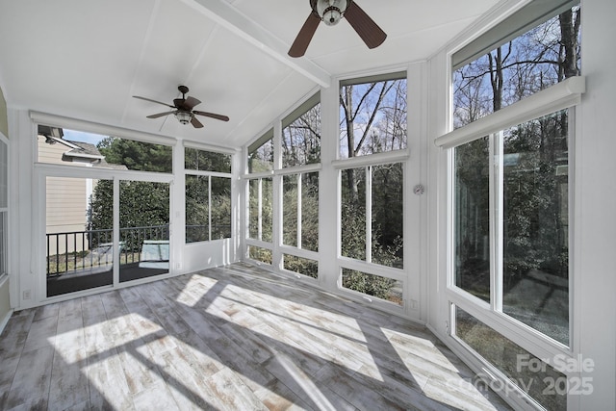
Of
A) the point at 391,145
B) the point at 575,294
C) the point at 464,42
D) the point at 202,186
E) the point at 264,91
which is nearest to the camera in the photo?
the point at 575,294

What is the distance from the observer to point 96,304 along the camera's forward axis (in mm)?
3436

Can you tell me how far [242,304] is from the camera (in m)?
3.41

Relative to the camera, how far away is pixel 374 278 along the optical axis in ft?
11.3

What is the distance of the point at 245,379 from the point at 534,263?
2.44 metres

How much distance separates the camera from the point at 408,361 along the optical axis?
2.20m

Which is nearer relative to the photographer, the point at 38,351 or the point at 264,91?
the point at 38,351

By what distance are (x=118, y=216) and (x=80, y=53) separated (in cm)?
255

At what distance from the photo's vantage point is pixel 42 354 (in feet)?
7.55

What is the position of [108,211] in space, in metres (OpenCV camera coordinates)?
(-3.44, 0.10, 4.05)

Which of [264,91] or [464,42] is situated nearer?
[464,42]

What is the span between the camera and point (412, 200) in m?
2.98

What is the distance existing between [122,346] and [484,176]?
395 centimetres

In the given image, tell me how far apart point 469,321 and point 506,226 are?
101 centimetres

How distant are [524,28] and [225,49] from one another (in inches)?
115

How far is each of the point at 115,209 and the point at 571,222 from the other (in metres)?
5.59

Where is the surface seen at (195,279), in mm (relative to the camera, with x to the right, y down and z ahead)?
(-2137, 1412, 4488)

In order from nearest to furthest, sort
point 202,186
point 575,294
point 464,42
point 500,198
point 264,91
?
1. point 575,294
2. point 500,198
3. point 464,42
4. point 264,91
5. point 202,186

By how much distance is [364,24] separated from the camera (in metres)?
1.69

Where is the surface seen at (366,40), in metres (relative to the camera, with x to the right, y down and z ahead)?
(0.45, -1.27, 1.82)

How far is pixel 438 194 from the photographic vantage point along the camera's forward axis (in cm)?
268

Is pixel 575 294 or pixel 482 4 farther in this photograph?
pixel 482 4

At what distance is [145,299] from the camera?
358cm
